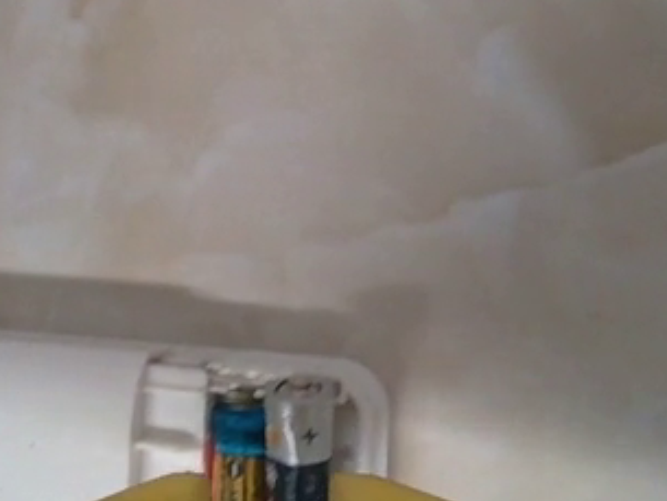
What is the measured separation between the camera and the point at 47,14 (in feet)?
0.512

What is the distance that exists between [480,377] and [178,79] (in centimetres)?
7.1

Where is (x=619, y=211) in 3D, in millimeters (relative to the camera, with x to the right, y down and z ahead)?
(42, -6, 131)

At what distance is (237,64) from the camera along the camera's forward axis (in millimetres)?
146

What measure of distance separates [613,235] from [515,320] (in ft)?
0.063

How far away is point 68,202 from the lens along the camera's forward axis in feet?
0.505

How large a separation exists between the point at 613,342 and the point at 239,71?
74 mm

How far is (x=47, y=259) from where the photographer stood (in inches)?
6.09

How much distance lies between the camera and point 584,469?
0.131m

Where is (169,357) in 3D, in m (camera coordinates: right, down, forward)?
(-0.027, 0.017, 0.141)

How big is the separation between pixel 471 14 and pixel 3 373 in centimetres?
9.5

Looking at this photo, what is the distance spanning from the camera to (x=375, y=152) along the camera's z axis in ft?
0.460

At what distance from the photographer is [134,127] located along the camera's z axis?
0.151 meters

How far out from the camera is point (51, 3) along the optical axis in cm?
15.6

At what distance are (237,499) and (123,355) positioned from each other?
2.9cm

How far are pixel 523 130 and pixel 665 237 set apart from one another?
0.026 metres

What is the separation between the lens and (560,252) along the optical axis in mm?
133

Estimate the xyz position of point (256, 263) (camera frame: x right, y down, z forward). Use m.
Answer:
(-0.013, 0.002, 0.145)
